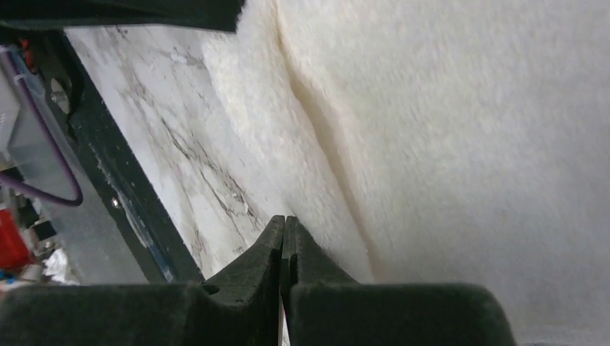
<question>Along the viewing direction, how far away is the spot at column 609, row 127?</question>
<answer>around 2.8 inches</answer>
<question>What depth would a depth sensor at the camera report for the spot at column 222, row 6?</question>
<answer>around 4.4 inches</answer>
<question>Farther one, the spot at column 508, row 41 or the spot at column 299, row 217?</question>
<answer>the spot at column 299, row 217</answer>
<question>camera to the spot at column 472, row 211 distance pls</question>
<answer>around 3.7 inches</answer>
<question>Based on this photo, what's the distance between the spot at column 472, row 211 and the spot at column 299, row 217?</question>
<answer>around 2.3 inches</answer>
<question>Need depth of the spot at column 209, row 85 from the camera.</question>
<answer>around 6.5 inches</answer>
